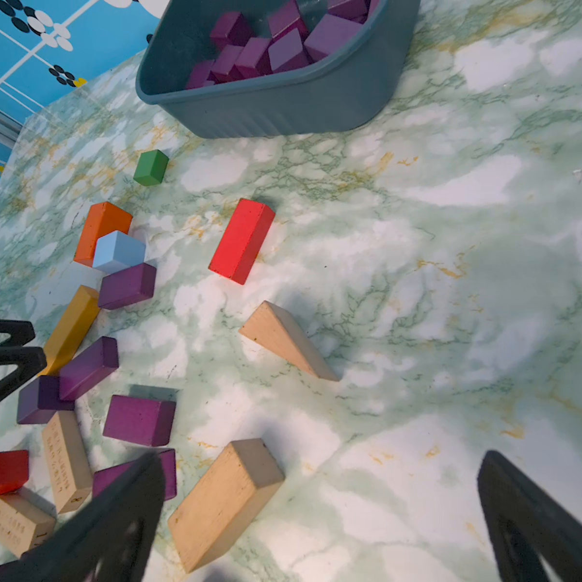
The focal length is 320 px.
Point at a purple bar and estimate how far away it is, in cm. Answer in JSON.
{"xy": [95, 362], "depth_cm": 28.1}
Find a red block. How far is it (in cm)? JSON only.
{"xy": [250, 223], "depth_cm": 24.7}
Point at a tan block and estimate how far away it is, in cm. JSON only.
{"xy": [214, 514], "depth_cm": 17.1}
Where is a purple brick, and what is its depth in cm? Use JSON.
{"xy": [140, 419], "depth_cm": 23.5}
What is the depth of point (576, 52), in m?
0.196
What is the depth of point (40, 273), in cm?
40.5
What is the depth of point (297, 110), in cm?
23.3
